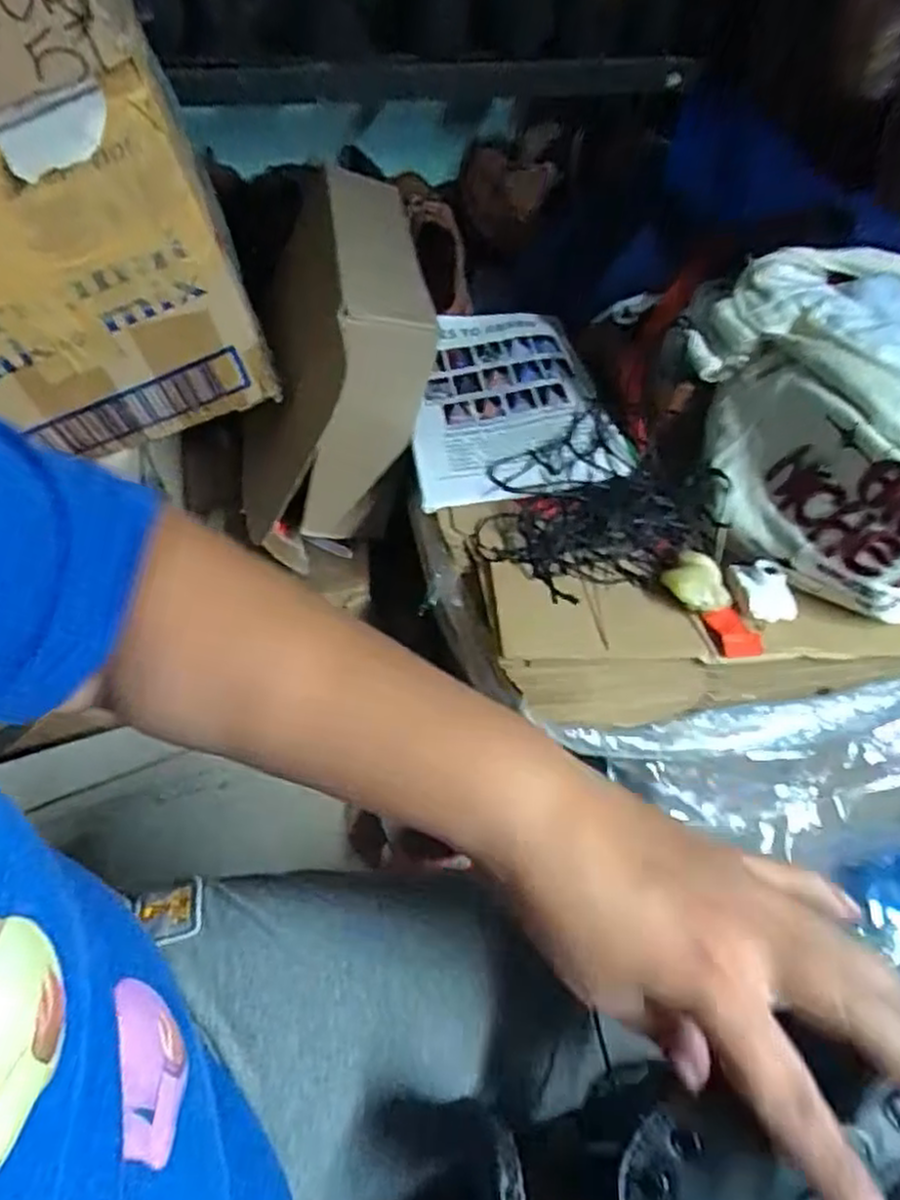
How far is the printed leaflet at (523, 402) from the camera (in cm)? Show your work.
Opposite edges: (411, 450), (631, 450)
Physical span ≈ 18.0 cm
Span in the image = 631 - 411 = 220 px
Focal length ≈ 740 px
Depth = focal length · physical span / span in the image = 740 · 18.0 / 220 = 60.5 cm
